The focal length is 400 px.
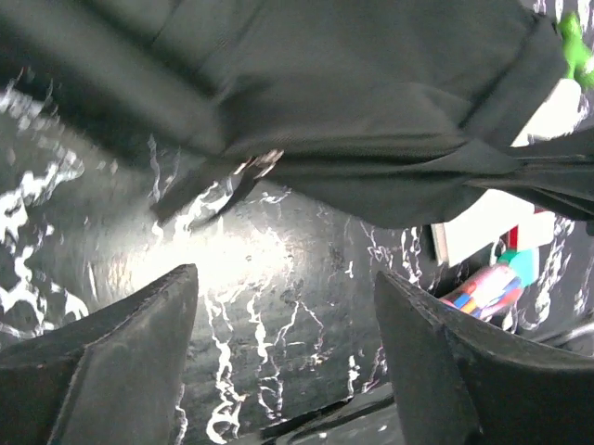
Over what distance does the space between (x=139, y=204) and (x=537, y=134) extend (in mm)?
438

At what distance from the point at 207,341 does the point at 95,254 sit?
10.8 centimetres

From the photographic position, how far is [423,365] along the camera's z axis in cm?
9.2

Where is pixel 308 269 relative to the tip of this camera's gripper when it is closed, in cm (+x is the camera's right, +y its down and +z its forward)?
(1.5, 2.2, 20.2)

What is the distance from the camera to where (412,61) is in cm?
30.4

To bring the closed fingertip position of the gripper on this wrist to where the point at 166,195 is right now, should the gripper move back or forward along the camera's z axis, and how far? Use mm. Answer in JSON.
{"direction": "forward", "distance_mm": 135}

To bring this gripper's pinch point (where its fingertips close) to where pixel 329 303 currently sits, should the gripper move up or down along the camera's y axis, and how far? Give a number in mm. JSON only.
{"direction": "down", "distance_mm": 55}

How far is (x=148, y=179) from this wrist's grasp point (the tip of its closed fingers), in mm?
168

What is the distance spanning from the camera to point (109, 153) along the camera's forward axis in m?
0.26

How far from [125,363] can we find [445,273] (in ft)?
1.34

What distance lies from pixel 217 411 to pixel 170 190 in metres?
0.18

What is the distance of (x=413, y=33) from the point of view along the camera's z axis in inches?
11.89

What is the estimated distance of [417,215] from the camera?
0.24m

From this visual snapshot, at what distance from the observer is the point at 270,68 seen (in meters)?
0.27

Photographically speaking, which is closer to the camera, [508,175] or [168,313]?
[168,313]

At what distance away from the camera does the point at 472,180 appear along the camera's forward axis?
22.6 cm

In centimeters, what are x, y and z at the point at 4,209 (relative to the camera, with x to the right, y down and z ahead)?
(-17.7, -0.8, 23.7)

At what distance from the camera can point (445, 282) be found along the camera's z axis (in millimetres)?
442

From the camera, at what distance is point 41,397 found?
5.5cm

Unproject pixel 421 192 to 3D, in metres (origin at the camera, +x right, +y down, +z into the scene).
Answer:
(0.070, -0.017, 0.227)

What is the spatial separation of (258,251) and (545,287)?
431mm

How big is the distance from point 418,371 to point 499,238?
43.7 cm

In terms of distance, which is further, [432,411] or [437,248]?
[437,248]

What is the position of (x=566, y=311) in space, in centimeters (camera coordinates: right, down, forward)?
(39.0, 13.0, 57.9)

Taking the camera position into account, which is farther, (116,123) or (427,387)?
(116,123)

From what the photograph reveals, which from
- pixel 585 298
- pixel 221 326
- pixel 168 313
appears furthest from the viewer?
pixel 585 298

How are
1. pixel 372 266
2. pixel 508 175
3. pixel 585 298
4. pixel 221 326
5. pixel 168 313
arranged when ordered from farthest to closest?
pixel 585 298 → pixel 372 266 → pixel 221 326 → pixel 508 175 → pixel 168 313
